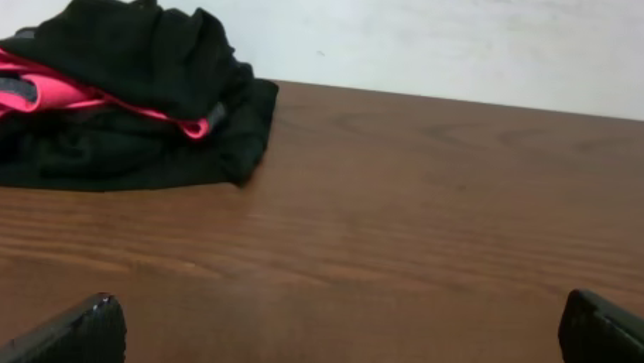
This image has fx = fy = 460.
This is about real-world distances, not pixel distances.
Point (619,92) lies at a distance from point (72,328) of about 28.9 inches.
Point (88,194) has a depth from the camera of 14.9 inches.
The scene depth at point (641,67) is 23.9 inches.
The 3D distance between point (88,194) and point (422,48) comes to 16.8 inches.
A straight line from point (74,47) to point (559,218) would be 17.6 inches long.
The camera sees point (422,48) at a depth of 23.2 inches.
